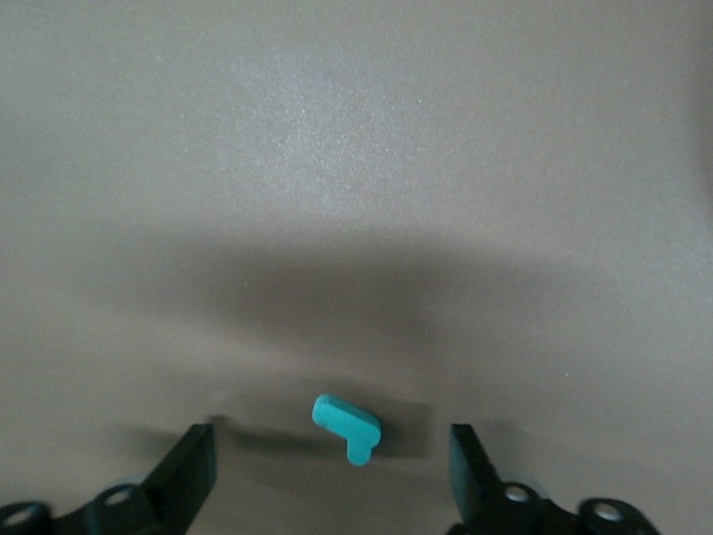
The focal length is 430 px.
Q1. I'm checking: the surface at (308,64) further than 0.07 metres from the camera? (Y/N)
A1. Y

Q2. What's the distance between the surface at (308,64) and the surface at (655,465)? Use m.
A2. I'd say 0.19 metres.

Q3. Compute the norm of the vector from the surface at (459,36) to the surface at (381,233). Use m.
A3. Close to 0.07 metres.

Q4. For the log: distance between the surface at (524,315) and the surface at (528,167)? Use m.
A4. It comes to 0.05 metres.

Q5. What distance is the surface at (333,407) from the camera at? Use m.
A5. Depth: 0.15 metres.

